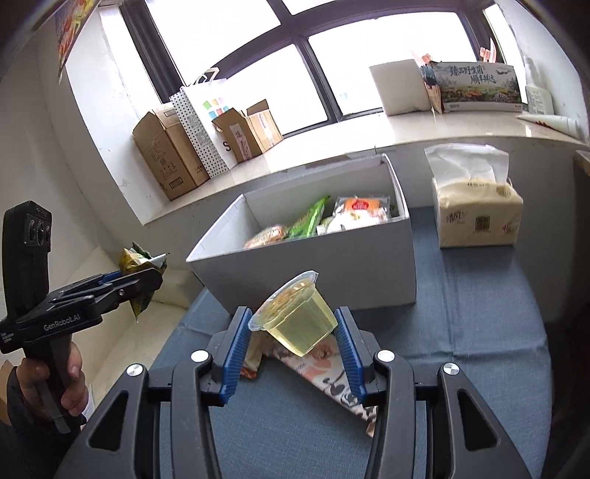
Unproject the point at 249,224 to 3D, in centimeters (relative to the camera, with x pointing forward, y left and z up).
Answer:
(45.5, 8.3, 6.1)

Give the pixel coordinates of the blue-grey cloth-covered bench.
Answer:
(479, 350)

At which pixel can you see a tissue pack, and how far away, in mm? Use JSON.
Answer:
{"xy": [476, 214], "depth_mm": 217}

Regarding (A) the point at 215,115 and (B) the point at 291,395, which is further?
(A) the point at 215,115

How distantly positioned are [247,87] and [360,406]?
3.776ft

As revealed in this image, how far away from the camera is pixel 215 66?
30.05 inches

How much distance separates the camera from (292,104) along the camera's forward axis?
837mm

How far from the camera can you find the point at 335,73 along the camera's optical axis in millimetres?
679

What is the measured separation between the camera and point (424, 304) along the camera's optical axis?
23.0 cm

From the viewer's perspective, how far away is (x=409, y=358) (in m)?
0.19

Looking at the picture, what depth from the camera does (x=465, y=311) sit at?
0.19 metres

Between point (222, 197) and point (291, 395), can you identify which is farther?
point (222, 197)

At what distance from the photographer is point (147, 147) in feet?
2.46

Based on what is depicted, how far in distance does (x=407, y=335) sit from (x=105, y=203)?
128.2 centimetres

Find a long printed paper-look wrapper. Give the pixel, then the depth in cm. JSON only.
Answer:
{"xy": [332, 380], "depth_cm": 18.9}

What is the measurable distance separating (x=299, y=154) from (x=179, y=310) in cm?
83.2

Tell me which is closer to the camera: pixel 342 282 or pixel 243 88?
pixel 342 282

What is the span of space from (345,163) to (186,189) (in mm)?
727

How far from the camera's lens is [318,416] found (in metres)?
0.18

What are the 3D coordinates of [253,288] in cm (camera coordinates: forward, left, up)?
(28.9, 4.8, -4.3)
